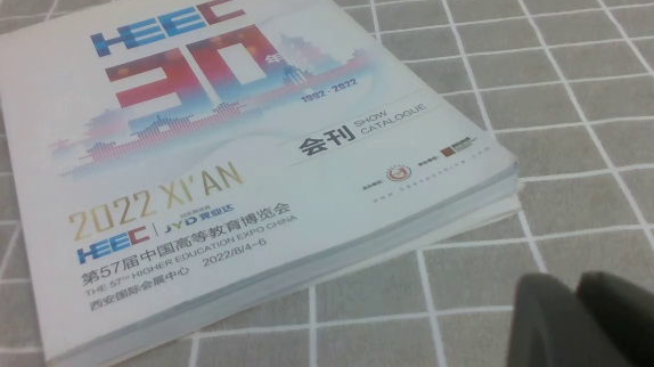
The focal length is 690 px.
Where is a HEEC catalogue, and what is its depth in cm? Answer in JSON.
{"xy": [231, 148], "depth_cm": 35.0}
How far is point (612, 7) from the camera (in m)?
0.422
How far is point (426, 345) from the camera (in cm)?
26.6
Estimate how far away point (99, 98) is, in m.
0.399
